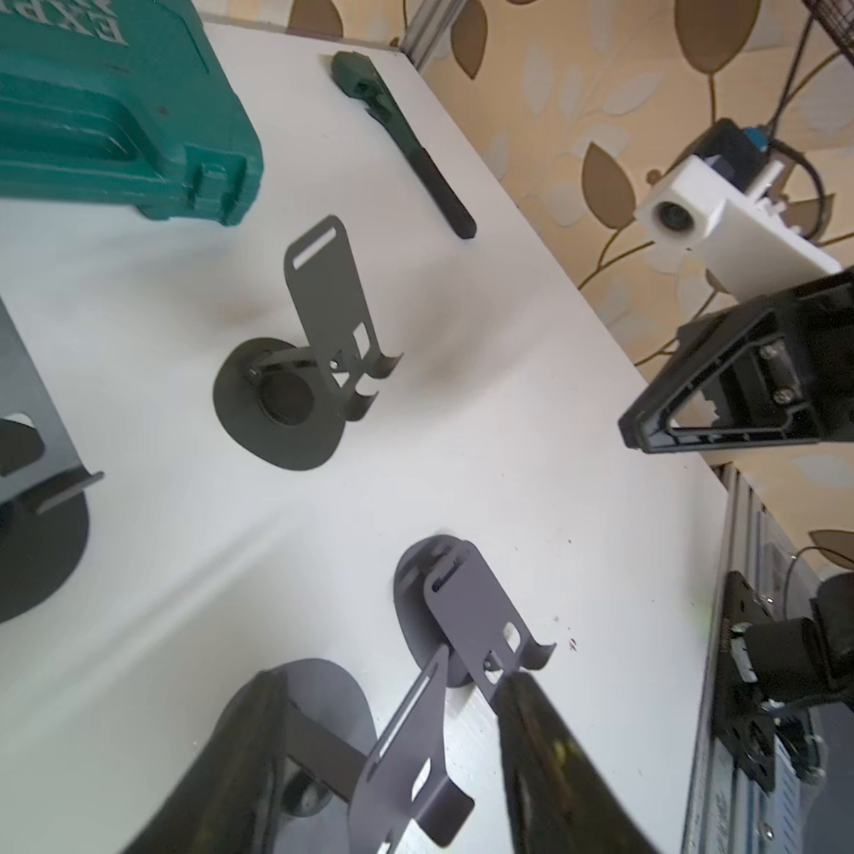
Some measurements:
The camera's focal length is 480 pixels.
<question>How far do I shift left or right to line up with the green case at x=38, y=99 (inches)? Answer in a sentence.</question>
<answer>With respect to the gripper tips, the lateral displacement of the green case at x=38, y=99 is 7.0 in left.</answer>
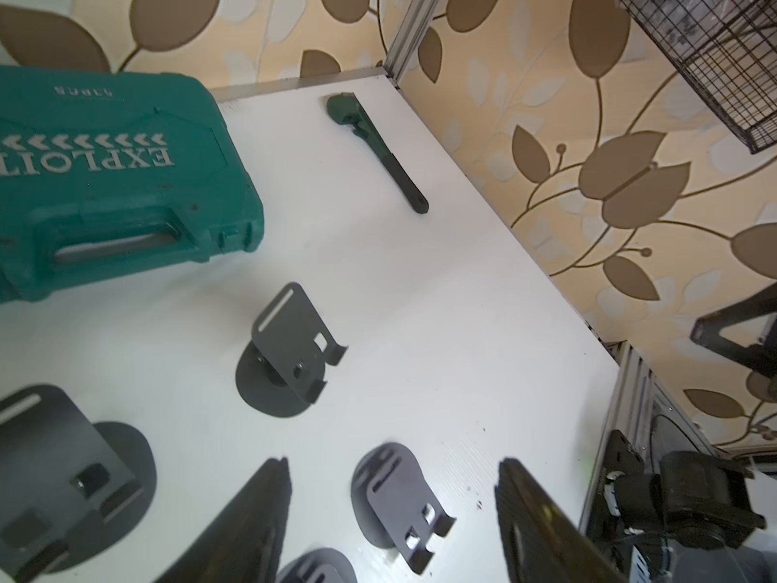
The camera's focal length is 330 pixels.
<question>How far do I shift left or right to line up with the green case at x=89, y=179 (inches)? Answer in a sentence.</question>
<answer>With respect to the gripper tips, the lateral displacement of the green case at x=89, y=179 is 9.8 in left.</answer>
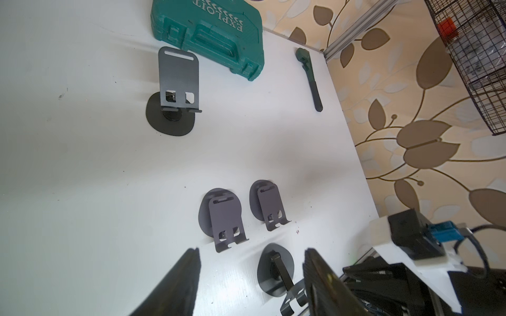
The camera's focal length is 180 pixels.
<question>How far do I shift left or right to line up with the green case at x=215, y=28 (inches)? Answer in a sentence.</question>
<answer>With respect to the gripper tips, the lateral displacement of the green case at x=215, y=28 is 3.1 in left.</answer>
